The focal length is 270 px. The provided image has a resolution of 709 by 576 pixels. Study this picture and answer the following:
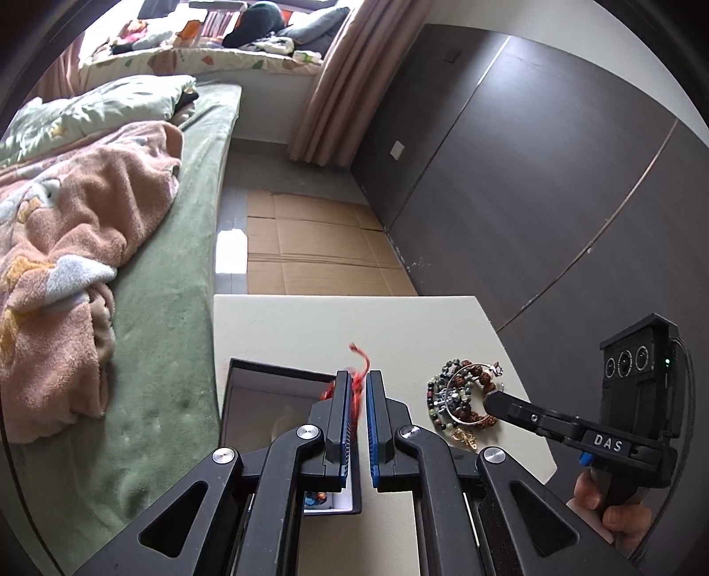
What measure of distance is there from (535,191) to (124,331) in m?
0.972

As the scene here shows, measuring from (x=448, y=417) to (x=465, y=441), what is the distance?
0.134ft

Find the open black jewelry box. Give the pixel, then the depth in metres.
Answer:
(248, 395), 0.230 metres

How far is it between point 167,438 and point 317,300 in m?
0.235

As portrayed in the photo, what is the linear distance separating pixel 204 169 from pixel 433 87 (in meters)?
1.158

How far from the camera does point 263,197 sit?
116.9cm

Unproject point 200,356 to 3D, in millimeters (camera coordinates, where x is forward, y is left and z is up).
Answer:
(238, 156, -48)

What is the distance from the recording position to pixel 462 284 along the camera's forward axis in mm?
934

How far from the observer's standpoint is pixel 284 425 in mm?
222

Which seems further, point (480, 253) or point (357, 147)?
point (357, 147)

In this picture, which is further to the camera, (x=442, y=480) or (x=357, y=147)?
(x=357, y=147)

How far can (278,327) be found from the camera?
29.2 cm

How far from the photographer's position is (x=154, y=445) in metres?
0.164

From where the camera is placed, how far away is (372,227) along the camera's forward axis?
4.402 ft

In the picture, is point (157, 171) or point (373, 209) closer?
point (157, 171)

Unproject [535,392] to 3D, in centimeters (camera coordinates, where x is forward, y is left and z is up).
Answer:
(66.0, -53.4, -25.1)

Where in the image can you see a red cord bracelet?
(358, 387)

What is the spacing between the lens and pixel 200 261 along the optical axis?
0.308 metres

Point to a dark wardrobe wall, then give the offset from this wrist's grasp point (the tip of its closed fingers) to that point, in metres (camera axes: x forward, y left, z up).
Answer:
(532, 177), offset (0.511, -0.542, 0.437)

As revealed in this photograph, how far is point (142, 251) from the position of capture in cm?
26.6
